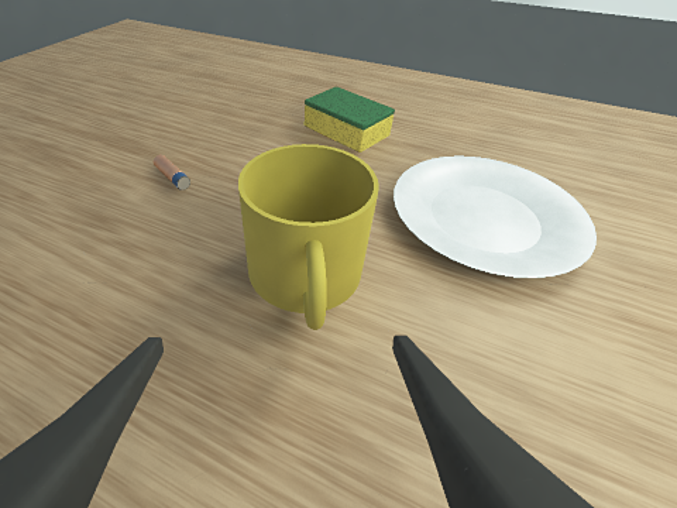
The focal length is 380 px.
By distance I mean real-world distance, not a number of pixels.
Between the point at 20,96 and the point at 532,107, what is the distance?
0.677 m

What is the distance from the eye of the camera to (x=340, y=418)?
215 millimetres

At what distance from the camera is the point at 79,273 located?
26.7cm

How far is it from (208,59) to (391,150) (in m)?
0.367

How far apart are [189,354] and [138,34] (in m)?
0.686

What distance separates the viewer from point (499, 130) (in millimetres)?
478

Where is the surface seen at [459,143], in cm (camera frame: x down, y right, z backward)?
(-12.6, 13.5, -45.0)

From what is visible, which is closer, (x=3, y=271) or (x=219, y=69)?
(x=3, y=271)

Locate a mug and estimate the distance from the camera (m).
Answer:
(306, 198), 0.297 m

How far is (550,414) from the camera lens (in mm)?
232

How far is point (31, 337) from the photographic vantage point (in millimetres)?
226

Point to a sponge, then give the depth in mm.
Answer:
[349,117], 405 mm

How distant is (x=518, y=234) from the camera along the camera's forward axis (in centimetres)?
33.7

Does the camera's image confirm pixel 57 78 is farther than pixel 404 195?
Yes

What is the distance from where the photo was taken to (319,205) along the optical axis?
0.301 m

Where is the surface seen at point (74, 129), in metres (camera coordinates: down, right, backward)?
(-0.146, -0.309, -0.411)

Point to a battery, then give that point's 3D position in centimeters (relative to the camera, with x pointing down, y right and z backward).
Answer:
[172,172], at (-7.7, -15.7, -34.3)

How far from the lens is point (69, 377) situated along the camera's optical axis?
21.2 cm

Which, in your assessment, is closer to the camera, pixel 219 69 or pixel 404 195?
pixel 404 195

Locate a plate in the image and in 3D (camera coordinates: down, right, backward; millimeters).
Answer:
(495,216), at (-33, 136, -352)

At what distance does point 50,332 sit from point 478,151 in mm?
434
